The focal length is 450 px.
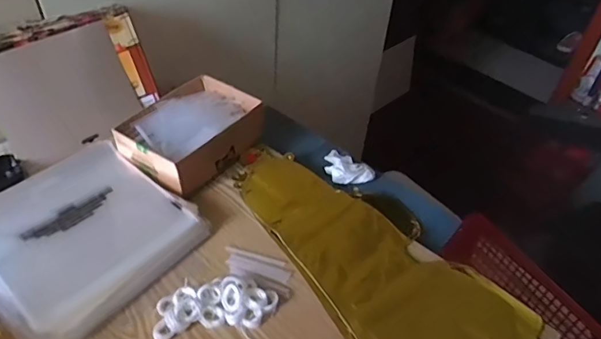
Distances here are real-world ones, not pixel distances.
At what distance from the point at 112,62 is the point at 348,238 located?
46.0cm

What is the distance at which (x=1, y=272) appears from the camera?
509mm

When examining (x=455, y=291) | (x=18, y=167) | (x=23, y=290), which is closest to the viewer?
(x=23, y=290)

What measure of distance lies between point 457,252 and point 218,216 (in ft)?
2.24

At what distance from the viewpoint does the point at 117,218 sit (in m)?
0.58

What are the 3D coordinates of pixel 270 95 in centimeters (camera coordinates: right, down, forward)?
(-7.3, -18.3, 112.7)

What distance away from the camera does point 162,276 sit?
549 millimetres

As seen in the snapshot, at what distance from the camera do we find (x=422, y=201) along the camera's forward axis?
2.220ft

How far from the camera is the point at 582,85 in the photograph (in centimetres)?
194.7

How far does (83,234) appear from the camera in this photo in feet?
1.84

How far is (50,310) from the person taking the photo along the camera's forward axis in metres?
0.49

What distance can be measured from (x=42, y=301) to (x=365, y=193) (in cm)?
43.5

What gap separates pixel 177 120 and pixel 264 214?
0.605 feet

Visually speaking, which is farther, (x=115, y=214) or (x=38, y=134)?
(x=38, y=134)

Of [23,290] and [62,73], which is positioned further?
[62,73]

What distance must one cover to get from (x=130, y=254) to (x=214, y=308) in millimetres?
125

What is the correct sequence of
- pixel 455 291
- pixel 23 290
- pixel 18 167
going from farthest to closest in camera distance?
1. pixel 18 167
2. pixel 455 291
3. pixel 23 290

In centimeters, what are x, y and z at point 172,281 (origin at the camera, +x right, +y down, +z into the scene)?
(-15.3, 13.4, 54.6)

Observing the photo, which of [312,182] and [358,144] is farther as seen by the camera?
[358,144]

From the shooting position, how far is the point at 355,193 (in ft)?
2.28

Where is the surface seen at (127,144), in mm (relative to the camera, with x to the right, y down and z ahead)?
(-235, -34, 624)

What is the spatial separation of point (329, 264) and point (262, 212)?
12.4cm

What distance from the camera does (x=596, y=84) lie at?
6.748 feet
